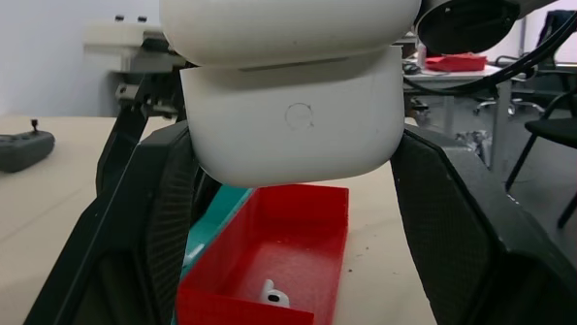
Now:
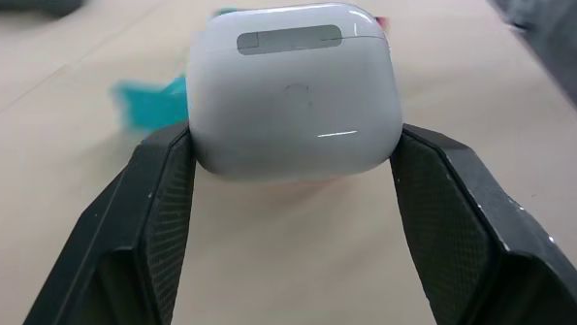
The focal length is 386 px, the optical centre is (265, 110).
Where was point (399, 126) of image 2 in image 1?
on the gripper
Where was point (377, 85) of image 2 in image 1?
moved
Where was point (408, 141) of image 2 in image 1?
on the gripper
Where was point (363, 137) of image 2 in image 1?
moved
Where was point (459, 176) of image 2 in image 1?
on the gripper
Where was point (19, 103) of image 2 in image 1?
out of view
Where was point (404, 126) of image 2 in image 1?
on the gripper
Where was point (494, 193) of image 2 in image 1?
on the gripper
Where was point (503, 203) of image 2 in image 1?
on the gripper
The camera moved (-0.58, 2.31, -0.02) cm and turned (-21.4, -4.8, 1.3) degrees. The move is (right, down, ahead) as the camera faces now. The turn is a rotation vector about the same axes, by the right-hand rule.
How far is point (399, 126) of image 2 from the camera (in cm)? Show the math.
In image 1: it moves with the camera, so can't triangulate
Depth by eye ≈ 9.1 cm
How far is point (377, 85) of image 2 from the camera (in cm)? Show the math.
In image 1: it moved, so can't triangulate
Depth by eye ≈ 8.9 cm
